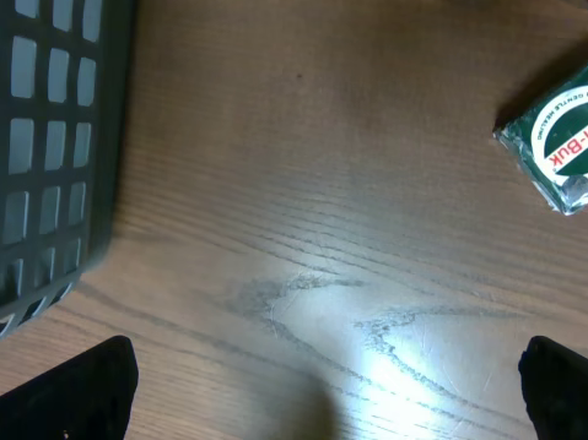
<question>Forward distance along the tool axis, fingertips to the green round-label Zam-Buk tin at (587, 135) in cm?</question>
<answer>14.3cm</answer>
<question>The green round-label Zam-Buk tin at (587, 135) — how much sideways and how much up or down to line up in cm?</question>
<answer>14.3cm to the right, 1.9cm up</answer>
